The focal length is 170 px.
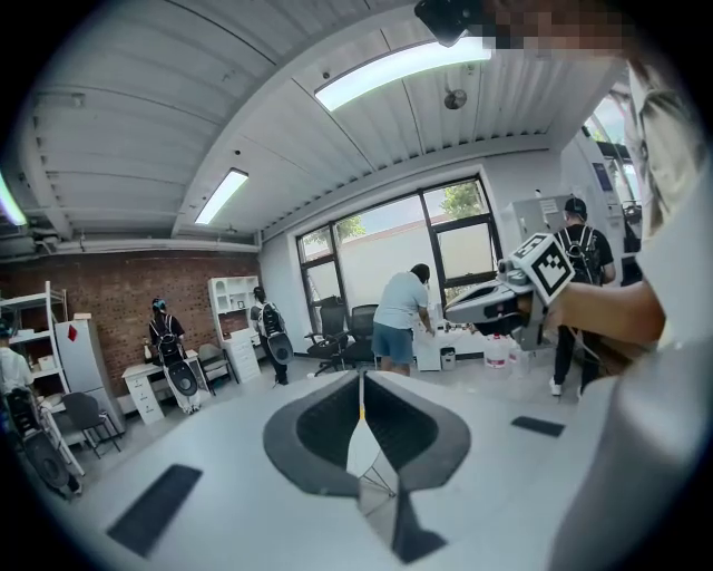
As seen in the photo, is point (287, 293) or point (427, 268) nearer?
point (427, 268)

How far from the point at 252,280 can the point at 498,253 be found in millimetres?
4642

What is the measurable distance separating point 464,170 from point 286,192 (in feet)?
8.794

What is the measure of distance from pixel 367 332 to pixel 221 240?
358.9 cm

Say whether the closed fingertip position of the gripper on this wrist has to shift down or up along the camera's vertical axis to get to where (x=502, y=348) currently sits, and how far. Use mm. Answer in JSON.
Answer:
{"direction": "down", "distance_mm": 601}

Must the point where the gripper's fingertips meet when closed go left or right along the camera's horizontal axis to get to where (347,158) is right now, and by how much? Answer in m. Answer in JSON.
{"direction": "left", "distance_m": 0.176}

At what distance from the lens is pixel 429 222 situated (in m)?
2.398

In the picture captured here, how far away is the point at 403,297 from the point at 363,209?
6.502 ft

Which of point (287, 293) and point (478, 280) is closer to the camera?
point (478, 280)

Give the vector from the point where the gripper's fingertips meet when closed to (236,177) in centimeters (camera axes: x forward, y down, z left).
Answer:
(116.7, -115.1, 123.6)

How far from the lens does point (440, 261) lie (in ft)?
7.830

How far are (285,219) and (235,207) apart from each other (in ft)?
3.436

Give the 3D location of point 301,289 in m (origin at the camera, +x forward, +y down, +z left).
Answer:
(3.515, 0.040, 1.264)

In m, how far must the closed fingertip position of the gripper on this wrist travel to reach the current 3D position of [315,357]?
3.620

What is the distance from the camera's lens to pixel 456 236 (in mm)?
2313

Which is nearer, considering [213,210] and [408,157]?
[213,210]

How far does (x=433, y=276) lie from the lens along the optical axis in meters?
2.479

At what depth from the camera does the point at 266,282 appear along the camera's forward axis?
3790 millimetres

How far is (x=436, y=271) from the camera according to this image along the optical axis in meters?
2.456

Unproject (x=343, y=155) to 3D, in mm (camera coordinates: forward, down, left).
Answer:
(1807, -1679, 205)

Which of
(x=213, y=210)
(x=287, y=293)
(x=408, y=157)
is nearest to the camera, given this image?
(x=213, y=210)

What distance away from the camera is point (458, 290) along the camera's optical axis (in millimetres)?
2335

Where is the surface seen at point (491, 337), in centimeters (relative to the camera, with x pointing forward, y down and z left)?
(152.8, 54.7, -145.0)

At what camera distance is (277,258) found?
11.602ft

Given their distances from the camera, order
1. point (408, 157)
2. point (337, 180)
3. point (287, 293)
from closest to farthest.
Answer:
point (408, 157) → point (337, 180) → point (287, 293)

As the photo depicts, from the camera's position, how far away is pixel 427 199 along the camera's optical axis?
240.5 centimetres

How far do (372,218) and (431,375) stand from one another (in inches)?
104.11
